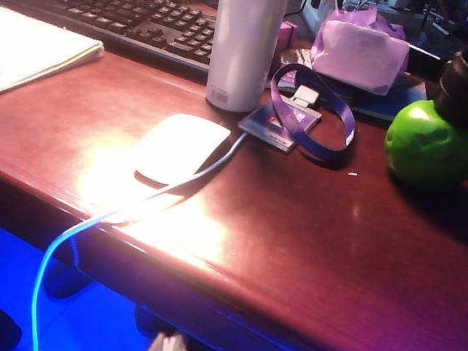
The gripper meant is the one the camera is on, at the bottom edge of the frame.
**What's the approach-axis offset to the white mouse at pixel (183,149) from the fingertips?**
about 9.4 inches

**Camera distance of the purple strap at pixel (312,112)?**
about 17.4 inches

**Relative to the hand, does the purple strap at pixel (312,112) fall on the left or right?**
right

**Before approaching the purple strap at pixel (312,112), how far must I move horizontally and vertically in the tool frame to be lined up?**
5.1 inches right, 2.3 inches down

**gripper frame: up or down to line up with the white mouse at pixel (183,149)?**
down

